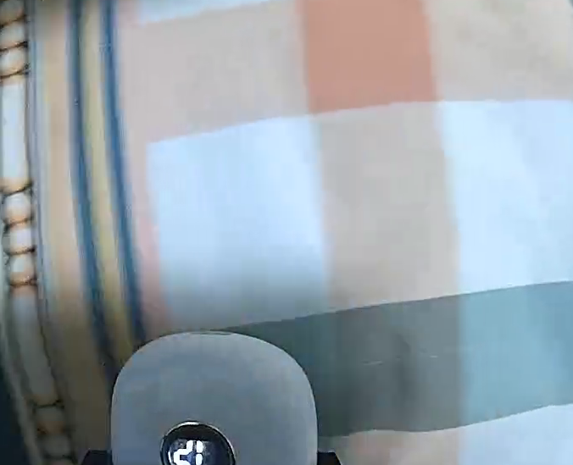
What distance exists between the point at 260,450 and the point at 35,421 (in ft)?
0.21

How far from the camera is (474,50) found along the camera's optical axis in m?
0.12

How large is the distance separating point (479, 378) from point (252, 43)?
97 millimetres

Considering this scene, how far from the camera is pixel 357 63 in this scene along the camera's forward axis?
0.393ft

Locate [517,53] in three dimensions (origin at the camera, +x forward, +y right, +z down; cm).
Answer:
(12.1, 6.0, -4.8)

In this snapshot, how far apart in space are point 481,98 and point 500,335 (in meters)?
0.06

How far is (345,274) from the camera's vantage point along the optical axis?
11.9 centimetres

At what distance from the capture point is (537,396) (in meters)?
0.12

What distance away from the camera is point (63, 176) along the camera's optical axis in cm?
11.8

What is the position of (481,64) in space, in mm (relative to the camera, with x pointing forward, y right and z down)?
(121, 49, -43)

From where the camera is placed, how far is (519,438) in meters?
0.12

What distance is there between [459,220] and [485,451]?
0.194ft

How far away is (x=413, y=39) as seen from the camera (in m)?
0.12

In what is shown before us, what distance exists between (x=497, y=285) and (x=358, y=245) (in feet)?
0.12

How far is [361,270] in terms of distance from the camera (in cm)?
12.0

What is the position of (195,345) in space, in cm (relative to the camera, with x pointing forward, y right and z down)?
(10.1, -1.8, 2.2)

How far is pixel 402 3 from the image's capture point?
12.0 centimetres

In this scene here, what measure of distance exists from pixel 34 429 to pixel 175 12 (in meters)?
0.11
